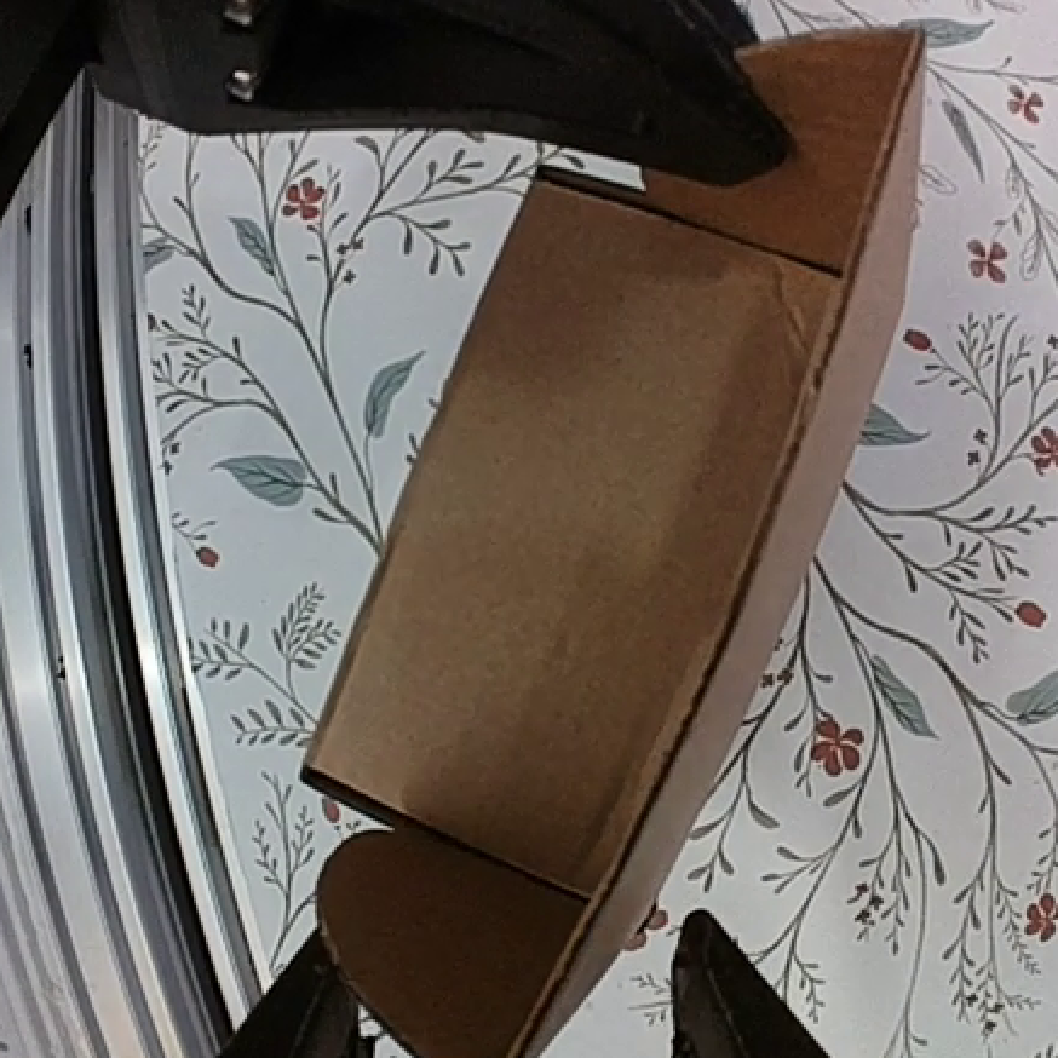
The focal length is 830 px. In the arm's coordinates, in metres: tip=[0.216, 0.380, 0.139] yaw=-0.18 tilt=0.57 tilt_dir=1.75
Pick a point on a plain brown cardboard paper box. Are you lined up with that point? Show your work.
Plain brown cardboard paper box: pixel (616, 507)
Spot straight below the gripper: (515, 954)
Error right in the picture ≈ 0.011 m
Error up in the picture ≈ 0.059 m
Picture right, in the arm's axes = (cos(yaw), sin(yaw)) = (cos(-0.18), sin(-0.18)) = (0.984, -0.179)
Picture up, in the arm's axes = (-sin(yaw), cos(yaw)) = (0.179, 0.984)
Move = error right × picture right + error up × picture up = 0.011 × (0.984, -0.179) + 0.059 × (0.179, 0.984) = (0.021, 0.056) m
Goal = tip + move = (0.216, 0.380) + (0.021, 0.056) = (0.237, 0.436) m
Distance to move = √(0.021² + 0.056²) = 0.060 m
Lined up (within 0.02 m)? 0.060 ≥ 0.02, so no
